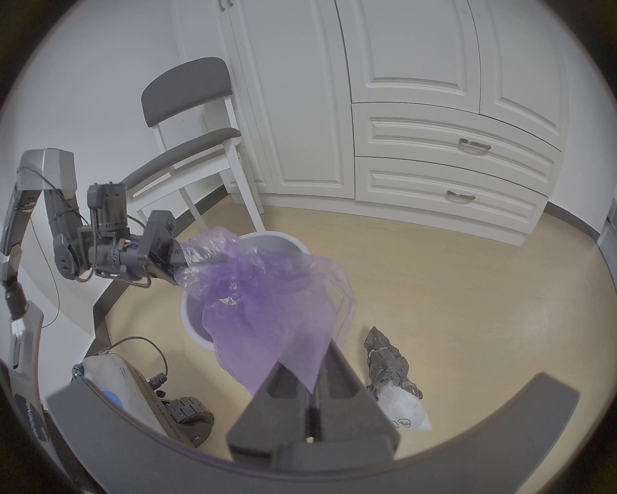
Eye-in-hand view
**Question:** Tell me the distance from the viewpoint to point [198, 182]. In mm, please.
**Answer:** That's 965 millimeters.

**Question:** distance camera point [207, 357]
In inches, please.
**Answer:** It's roughly 14.4 inches from the lens.

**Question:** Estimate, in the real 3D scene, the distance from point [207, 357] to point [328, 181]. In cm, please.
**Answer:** That's roughly 74.8 centimeters.

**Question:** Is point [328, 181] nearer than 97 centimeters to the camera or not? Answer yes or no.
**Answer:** Yes

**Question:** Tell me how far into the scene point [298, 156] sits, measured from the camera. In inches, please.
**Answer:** Its depth is about 24.9 inches.

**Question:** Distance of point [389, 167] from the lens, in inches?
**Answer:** It's roughly 20.1 inches from the lens.

